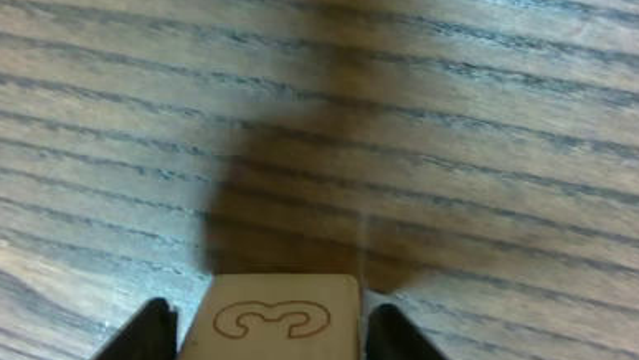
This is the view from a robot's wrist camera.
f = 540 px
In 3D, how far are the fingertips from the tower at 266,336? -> Something like 1.0 centimetres.
